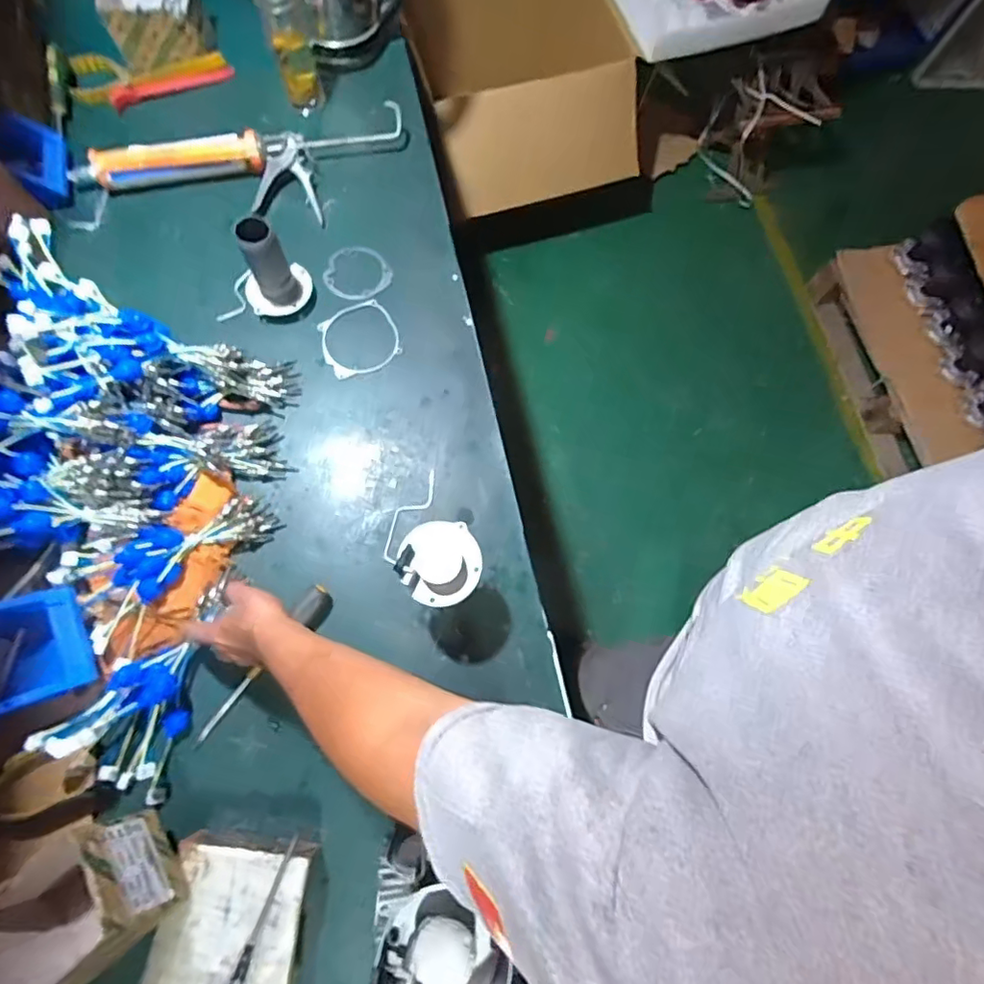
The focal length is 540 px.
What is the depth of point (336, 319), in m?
0.812
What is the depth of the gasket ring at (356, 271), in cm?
85.2
